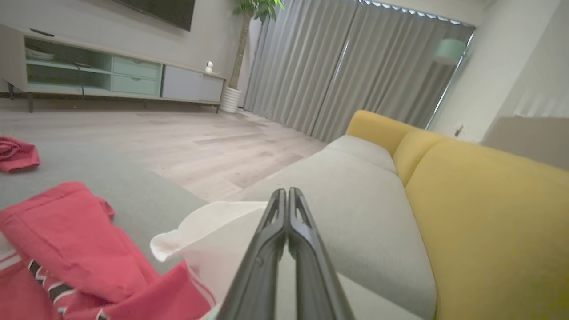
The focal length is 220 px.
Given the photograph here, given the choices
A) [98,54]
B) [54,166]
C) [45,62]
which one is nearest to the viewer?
[54,166]

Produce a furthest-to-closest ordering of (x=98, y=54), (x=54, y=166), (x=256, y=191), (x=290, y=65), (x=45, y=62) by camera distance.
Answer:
1. (x=290, y=65)
2. (x=98, y=54)
3. (x=45, y=62)
4. (x=256, y=191)
5. (x=54, y=166)

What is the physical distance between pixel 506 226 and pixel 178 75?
8.744ft

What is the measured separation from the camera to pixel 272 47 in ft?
11.989

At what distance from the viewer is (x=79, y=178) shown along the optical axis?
1.312ft

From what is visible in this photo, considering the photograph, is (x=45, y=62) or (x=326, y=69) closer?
(x=45, y=62)

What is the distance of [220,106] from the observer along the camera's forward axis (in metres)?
3.265

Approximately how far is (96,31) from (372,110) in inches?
130.28

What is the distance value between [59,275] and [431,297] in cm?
65.3

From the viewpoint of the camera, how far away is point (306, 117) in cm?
371.9

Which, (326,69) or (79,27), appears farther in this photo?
(326,69)

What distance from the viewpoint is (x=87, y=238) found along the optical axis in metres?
0.240

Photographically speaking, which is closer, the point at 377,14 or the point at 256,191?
the point at 256,191

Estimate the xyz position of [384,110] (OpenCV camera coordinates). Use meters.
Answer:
(1.475, -1.012, 3.243)

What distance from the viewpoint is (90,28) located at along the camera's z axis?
68.00 inches

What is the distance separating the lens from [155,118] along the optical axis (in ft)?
6.774

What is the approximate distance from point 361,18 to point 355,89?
96.3cm

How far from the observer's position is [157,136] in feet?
5.506

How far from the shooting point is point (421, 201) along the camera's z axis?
97.7 cm

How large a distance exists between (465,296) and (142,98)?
8.369 feet

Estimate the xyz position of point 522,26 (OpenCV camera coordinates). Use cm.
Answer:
(166.4, -106.9, 141.1)

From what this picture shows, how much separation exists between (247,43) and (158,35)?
4.859 ft

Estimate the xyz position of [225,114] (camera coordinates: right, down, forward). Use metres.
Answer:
(-0.856, -0.906, 3.141)
